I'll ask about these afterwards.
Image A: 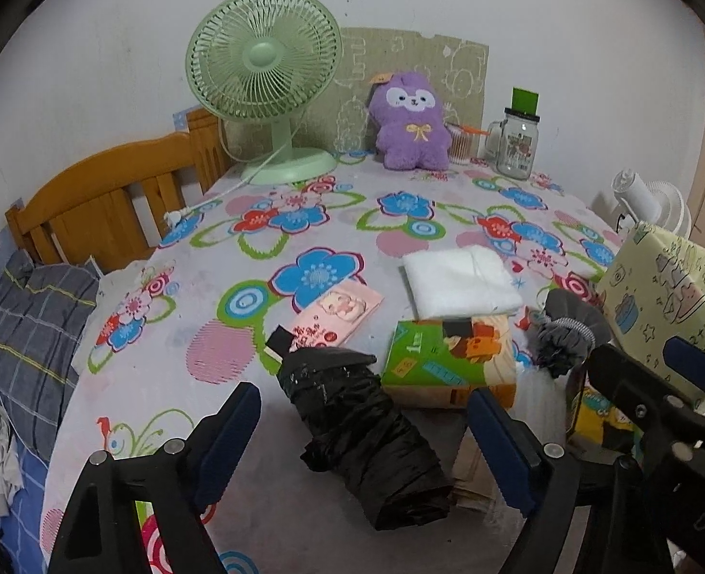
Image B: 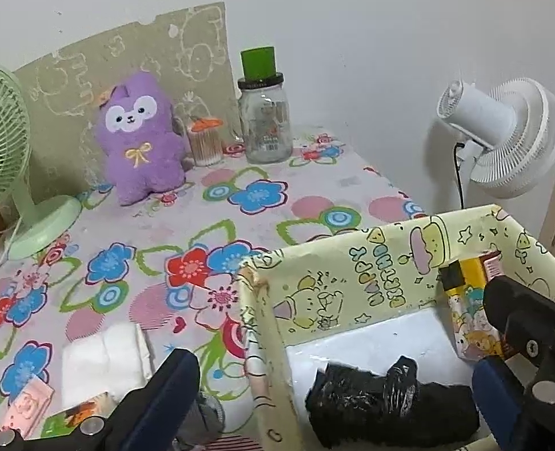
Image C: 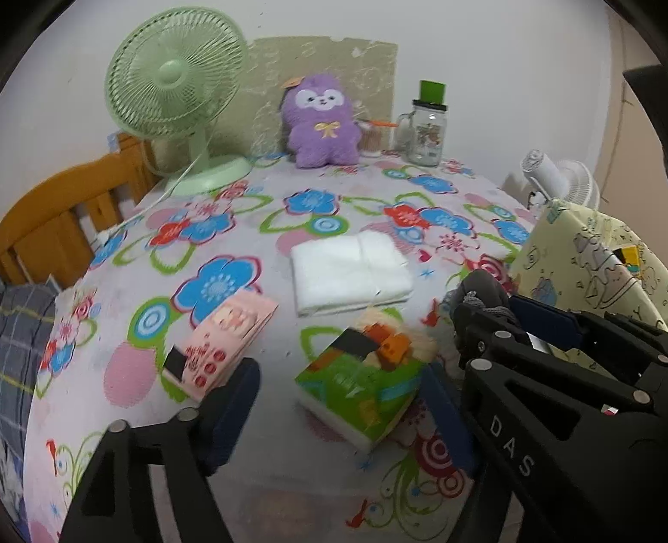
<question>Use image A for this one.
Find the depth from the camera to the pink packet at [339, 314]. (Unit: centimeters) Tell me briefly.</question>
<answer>Its depth is about 20.9 cm.</answer>
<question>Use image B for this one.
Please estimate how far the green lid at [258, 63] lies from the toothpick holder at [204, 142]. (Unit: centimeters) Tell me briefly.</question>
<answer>That's roughly 16.4 cm.</answer>
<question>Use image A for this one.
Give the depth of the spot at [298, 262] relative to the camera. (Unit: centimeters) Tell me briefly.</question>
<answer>27.5 cm, roughly.</answer>
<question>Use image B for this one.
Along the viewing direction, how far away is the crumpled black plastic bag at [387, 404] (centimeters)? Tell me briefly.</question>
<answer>Roughly 17.5 cm from the viewpoint.</answer>
